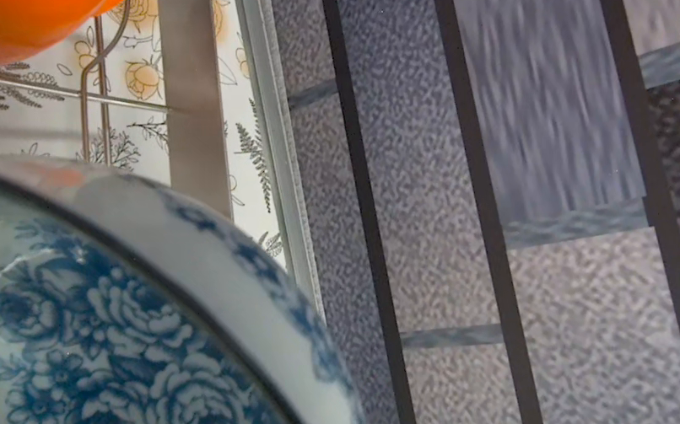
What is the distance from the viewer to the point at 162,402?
0.408ft

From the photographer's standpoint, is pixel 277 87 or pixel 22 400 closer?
pixel 22 400

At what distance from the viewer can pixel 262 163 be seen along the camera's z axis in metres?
0.32

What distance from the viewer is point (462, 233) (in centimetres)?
35.2

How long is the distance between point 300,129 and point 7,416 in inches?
12.42

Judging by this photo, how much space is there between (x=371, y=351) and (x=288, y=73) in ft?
0.65

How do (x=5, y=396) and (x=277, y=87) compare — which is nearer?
(x=5, y=396)

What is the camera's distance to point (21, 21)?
12.7 centimetres

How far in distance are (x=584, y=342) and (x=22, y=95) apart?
0.973ft

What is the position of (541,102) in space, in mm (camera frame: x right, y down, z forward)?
(116, -59, 316)

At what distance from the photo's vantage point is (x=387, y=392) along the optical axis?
39.6 centimetres

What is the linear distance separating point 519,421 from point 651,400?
0.245ft

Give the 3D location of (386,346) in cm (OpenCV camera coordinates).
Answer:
(3.3, 8.3, 39.2)

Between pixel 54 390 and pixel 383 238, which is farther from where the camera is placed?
pixel 383 238

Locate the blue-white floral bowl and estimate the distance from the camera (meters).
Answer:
(34, 405), 0.125 meters

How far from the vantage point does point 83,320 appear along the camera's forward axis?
122 mm

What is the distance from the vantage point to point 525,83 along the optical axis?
1.051 feet

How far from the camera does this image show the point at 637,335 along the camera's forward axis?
300 millimetres
